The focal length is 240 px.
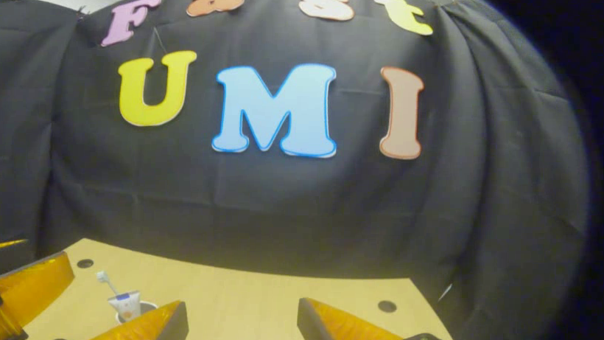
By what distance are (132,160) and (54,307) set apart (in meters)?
0.563

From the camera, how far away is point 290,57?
0.611 meters

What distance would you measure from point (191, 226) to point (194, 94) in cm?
45.6

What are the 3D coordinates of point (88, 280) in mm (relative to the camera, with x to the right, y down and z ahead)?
(-482, 280, 317)

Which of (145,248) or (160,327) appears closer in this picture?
(160,327)

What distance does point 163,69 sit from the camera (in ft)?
2.026

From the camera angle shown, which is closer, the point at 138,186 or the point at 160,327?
the point at 160,327

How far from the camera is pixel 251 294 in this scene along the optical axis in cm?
44.7

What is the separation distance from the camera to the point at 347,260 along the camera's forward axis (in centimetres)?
62.1

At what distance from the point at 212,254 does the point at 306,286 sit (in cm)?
30.5

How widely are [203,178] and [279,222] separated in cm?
25.5

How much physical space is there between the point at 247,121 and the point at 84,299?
0.645 meters

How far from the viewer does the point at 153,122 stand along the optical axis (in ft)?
2.037

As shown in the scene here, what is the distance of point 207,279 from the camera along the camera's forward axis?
18.77 inches

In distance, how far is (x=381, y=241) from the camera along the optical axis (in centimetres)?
62.0

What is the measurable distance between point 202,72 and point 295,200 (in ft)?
1.668

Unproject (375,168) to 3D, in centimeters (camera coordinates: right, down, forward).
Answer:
(19.4, -0.9, 60.5)

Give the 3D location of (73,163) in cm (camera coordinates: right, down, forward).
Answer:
(-87.6, -7.7, 60.6)

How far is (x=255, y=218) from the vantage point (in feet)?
2.020

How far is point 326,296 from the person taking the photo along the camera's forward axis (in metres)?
0.479
